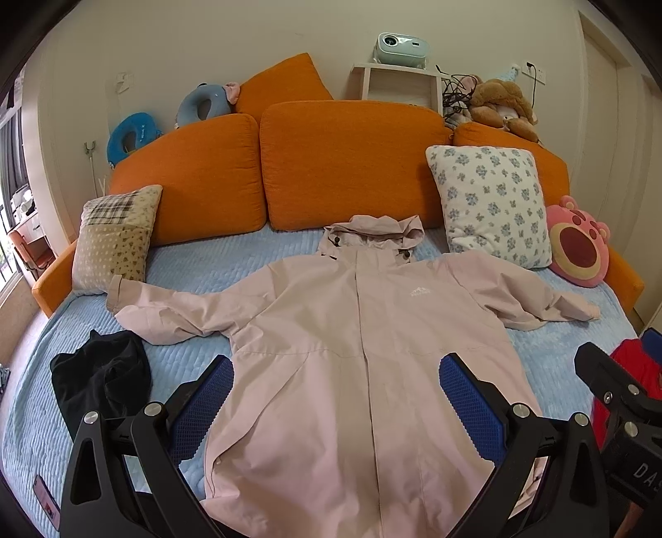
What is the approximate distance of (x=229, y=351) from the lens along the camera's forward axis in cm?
46.6

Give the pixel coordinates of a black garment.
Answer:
(99, 380)

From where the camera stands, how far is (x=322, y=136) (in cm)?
63.9

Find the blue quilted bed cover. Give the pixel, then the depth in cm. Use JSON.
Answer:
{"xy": [185, 272], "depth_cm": 66.7}

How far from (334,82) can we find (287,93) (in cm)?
21.9

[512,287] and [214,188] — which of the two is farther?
[214,188]

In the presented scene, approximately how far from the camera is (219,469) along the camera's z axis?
0.829 feet

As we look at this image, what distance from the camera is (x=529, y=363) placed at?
15.04 inches

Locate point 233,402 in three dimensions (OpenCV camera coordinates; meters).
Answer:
(-0.159, 0.187, 0.354)

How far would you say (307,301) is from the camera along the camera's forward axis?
1.768 feet

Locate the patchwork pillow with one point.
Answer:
(115, 235)

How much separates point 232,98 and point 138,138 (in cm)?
47.7

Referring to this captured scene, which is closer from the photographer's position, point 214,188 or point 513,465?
point 513,465

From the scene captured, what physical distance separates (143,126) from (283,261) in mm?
951

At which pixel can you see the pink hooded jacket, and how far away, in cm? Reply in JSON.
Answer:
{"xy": [356, 351], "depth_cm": 43.7}

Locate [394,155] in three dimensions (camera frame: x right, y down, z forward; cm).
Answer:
(18.4, -38.7, 67.4)

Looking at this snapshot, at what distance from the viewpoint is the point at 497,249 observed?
23.21 inches

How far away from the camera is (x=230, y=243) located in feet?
2.529

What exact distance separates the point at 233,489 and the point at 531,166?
1017 mm

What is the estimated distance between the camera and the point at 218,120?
0.628 meters

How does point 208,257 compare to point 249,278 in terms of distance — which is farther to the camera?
point 208,257

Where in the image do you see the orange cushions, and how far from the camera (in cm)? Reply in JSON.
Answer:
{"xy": [347, 161], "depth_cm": 67.4}
